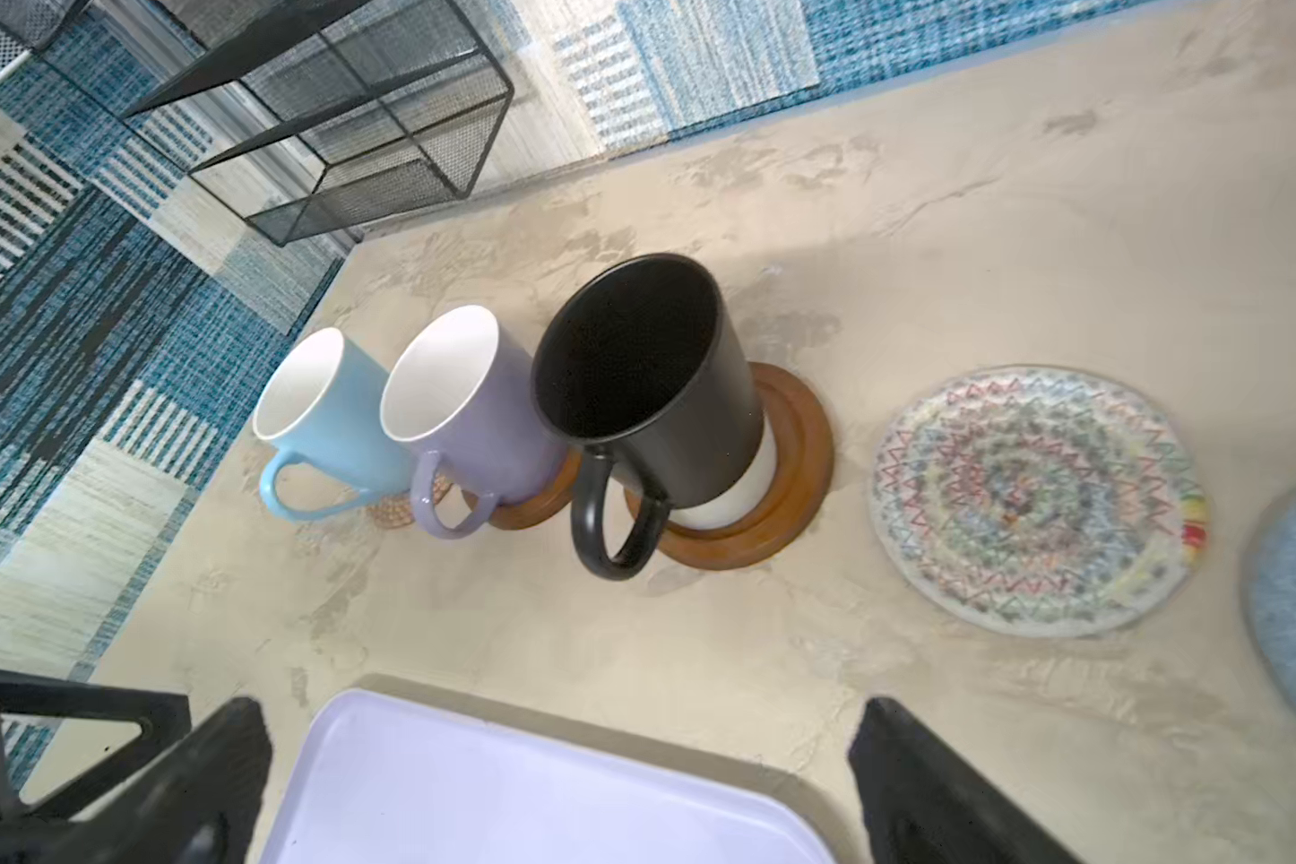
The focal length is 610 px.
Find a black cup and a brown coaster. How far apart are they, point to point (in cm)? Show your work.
Black cup: at (639, 318), depth ≈ 29.0 cm
Brown coaster: at (735, 546), depth ≈ 28.3 cm
Gap in the image plane ≈ 10.9 cm
Depth gap = 29.0 - 28.3 = 0.7 cm
Total distance = sqrt(gap in the image plane^2 + depth gap^2) = sqrt(10.9^2 + 0.7^2) = 10.9 cm
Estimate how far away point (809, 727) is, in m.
0.239
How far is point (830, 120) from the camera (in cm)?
41.9
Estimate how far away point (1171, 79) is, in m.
0.298
